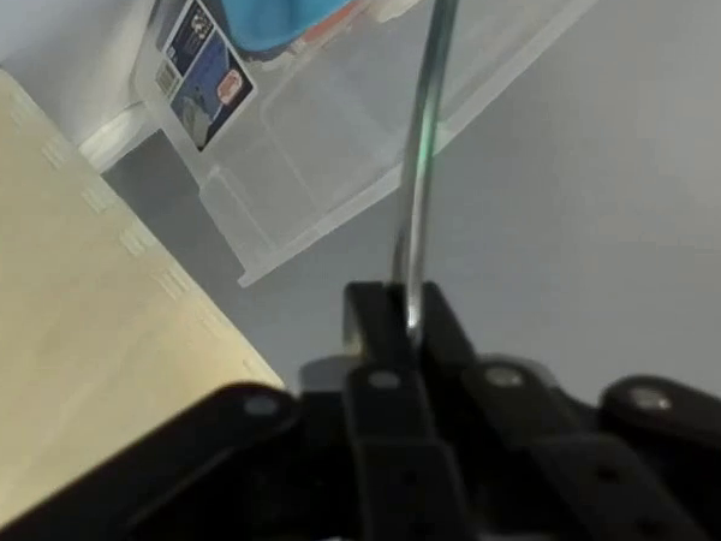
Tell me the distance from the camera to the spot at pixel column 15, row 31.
0.259 m from the camera.

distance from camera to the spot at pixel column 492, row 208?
The spot at pixel column 492, row 208 sits about 0.666 m away.

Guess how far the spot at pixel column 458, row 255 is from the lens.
0.649 m from the camera.

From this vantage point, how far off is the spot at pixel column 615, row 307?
0.687 m or so.

